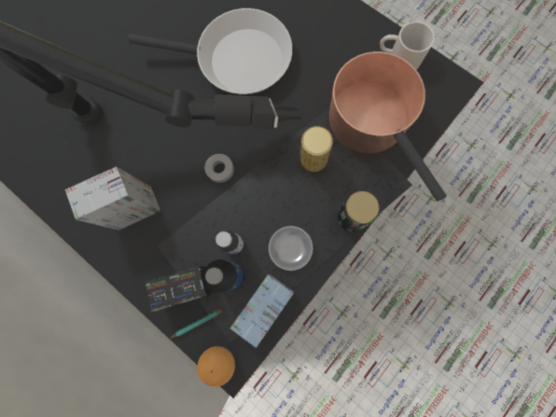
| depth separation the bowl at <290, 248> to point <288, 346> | 52.9 centimeters |
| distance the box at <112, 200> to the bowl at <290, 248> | 38.9 centimeters |
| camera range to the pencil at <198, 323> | 75.4 centimeters |
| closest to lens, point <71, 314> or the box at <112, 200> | the box at <112, 200> |
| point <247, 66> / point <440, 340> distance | 121.1 centimeters |
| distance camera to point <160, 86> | 88.7 centimeters |
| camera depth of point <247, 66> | 88.1 centimeters |
